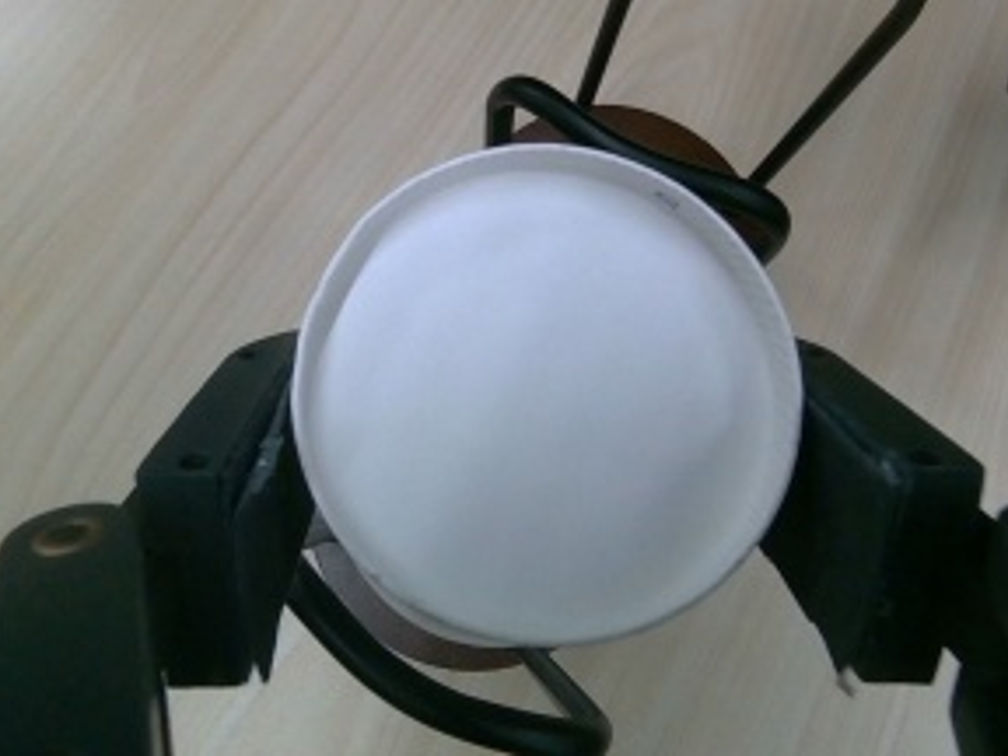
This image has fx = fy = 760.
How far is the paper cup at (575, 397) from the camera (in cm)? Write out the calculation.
Physical size ≈ 5.3 cm
Edges: (295, 397), (799, 397)
Apparent size = 799 - 295 = 504 px
Depth = focal length × physical size / apparent size = 760 × 5.3 / 504 = 8.0 cm
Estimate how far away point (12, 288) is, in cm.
27.0
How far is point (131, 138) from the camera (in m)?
0.29
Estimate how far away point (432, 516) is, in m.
0.08
